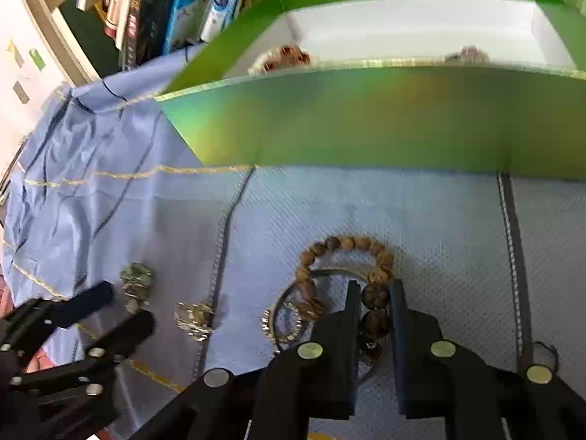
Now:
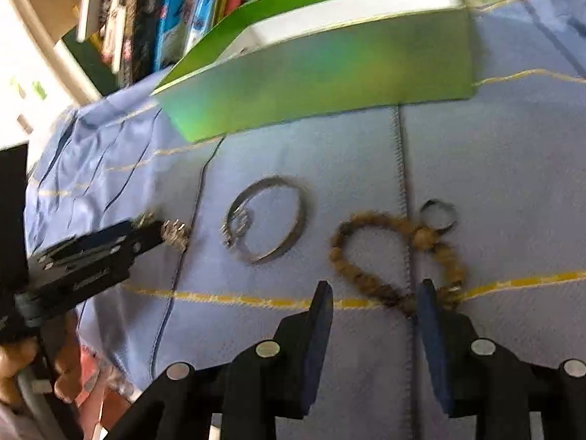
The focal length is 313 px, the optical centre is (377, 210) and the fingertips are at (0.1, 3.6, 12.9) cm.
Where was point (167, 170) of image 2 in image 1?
[172, 201]
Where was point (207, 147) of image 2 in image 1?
[229, 179]
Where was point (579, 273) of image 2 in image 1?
out of view
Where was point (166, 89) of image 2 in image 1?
[173, 99]
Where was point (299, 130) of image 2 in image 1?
[364, 186]
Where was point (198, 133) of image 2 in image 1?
[215, 156]
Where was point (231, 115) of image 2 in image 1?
[263, 143]
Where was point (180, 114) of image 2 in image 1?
[191, 129]
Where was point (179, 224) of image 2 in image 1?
[198, 303]
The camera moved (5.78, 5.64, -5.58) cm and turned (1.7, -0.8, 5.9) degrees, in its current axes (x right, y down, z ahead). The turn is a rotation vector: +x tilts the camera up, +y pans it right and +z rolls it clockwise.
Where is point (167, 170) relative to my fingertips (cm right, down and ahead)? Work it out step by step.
Match in image 1: (172, 201)
Lens distortion: too large to triangulate
Depth by eye ≈ 26.5 cm
Right of the camera ≈ -21.4 cm
Down from the camera ≈ -4.1 cm
Offset = (right, down, depth) - fingertips = (-21.4, -4.1, 26.5) - (0.1, 3.6, 12.9) = (-21.5, -7.7, 13.6) cm
Between the fingers? no
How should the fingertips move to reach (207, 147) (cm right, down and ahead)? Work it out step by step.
Match in image 1: (229, 179)
Lens distortion: too large to triangulate
Depth by eye ≈ 26.5 cm
Right of the camera ≈ -16.3 cm
Down from the camera ≈ -6.1 cm
Offset = (right, down, depth) - fingertips = (-16.3, -6.1, 26.5) - (0.1, 3.6, 12.9) = (-16.4, -9.7, 13.6) cm
Between the fingers? no
